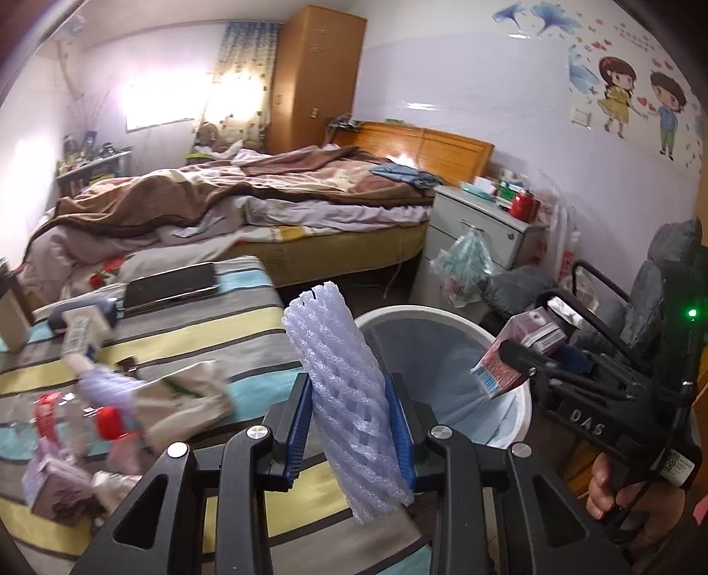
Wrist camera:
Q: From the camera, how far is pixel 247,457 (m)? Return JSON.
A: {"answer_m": 0.063}
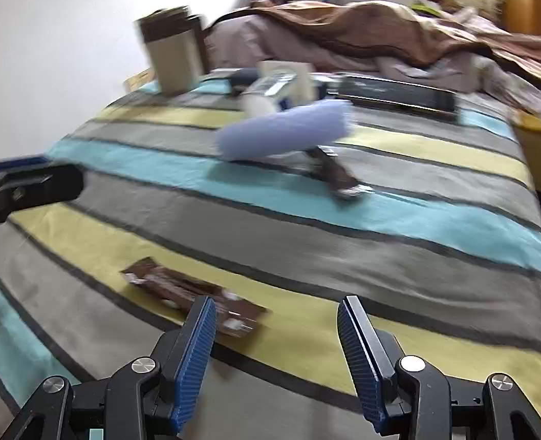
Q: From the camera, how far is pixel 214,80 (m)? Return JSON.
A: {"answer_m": 0.465}
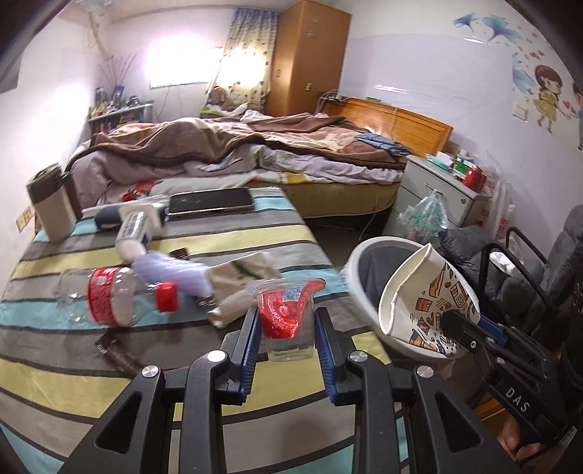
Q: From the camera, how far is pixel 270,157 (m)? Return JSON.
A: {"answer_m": 0.852}
